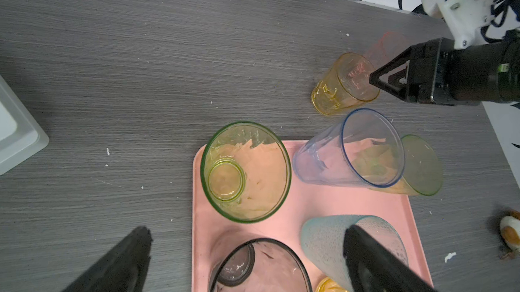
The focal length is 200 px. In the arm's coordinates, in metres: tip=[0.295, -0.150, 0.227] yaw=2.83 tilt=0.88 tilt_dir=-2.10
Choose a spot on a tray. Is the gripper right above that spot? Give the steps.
Tray: pixel (311, 200)
Going straight down, the gripper lands at: (205, 219)
Gap right in the picture ≈ 0.172 m
Gap up in the picture ≈ 0.024 m
Picture right, in the arm's axes = (cos(yaw), sin(yaw)) = (cos(2.83), sin(2.83)) = (-0.952, 0.307)
Picture up, in the arm's axes = (-sin(yaw), cos(yaw)) = (-0.307, -0.952)
Move = gap right × picture right + gap up × picture up = 0.172 × (-0.952, 0.307) + 0.024 × (-0.307, -0.952) = (-0.171, 0.030) m
Goal = tip + move = (0.295, -0.150) + (-0.171, 0.030) = (0.124, -0.120) m
Length of the move = √((-0.171)² + 0.030²) = 0.174 m
Lined up (within 0.02 m)? 0.174 ≥ 0.02, so no
